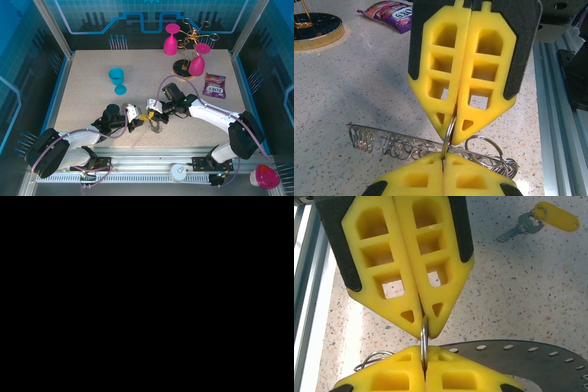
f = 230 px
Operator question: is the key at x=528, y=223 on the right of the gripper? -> Yes
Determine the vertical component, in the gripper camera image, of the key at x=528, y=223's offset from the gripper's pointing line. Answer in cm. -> Go 0.7 centimetres up.
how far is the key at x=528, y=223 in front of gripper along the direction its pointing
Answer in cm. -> Roughly 18.1 centimetres ahead of the tips.
